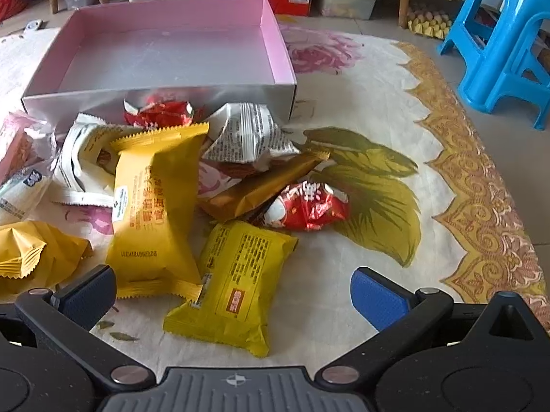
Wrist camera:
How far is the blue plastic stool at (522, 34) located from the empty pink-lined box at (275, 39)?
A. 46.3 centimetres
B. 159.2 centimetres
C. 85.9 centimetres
C
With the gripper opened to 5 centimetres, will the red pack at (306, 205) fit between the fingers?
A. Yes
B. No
A
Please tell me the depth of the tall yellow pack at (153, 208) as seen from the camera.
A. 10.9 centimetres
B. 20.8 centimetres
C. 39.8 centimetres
B
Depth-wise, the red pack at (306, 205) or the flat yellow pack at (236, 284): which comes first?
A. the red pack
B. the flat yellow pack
B
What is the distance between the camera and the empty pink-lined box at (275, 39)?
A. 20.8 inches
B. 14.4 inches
B
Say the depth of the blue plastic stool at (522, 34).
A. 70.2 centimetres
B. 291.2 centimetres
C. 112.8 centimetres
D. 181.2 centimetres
A
